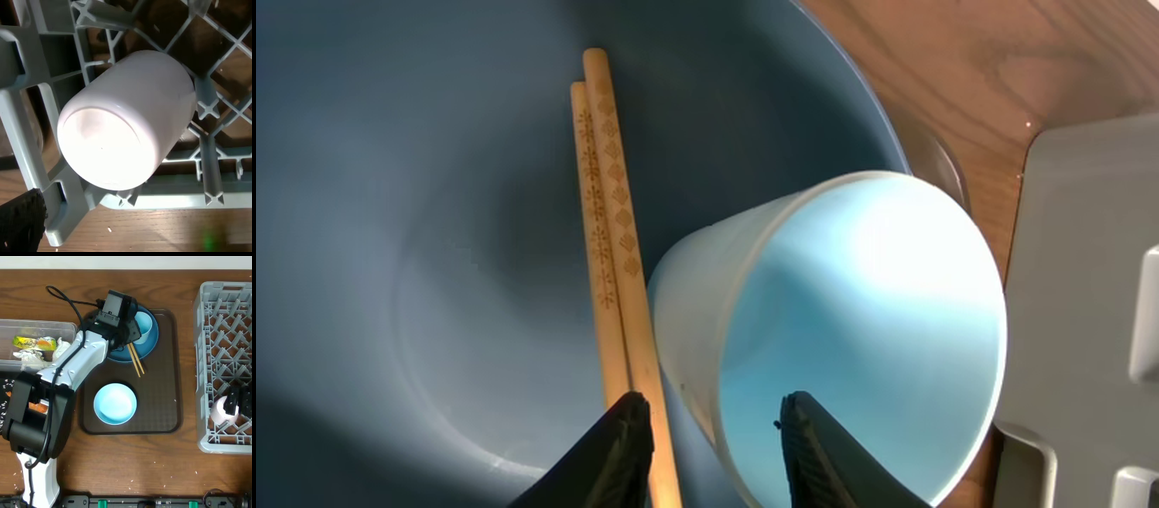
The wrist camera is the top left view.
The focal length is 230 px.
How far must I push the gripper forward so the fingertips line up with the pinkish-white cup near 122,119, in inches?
0.8 inches along the approach axis.
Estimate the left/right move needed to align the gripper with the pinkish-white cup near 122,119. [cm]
Should be 1.3 centimetres left.
